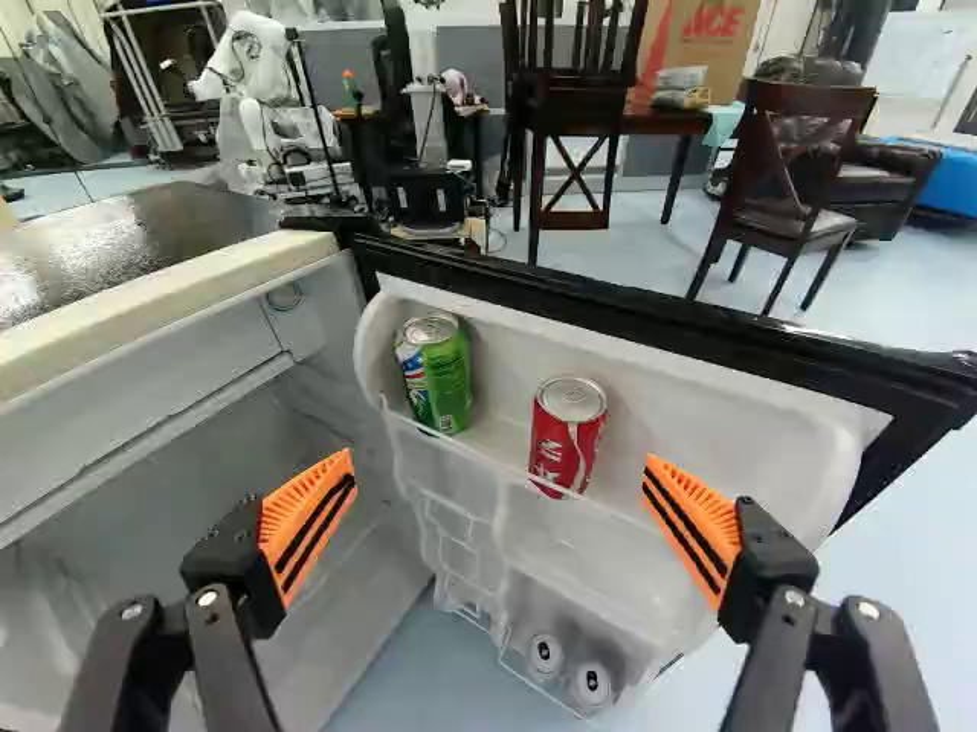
longest side of the red can near column 565, row 439: 0.094 m
the green can near column 438, row 380 long side: 0.118 m
required jaw opening for the red can near column 565, row 439: 0.051 m
the green can near column 438, row 380 width estimate: 0.060 m
farther of the green can near column 438, row 380 and the red can near column 565, row 439: the green can
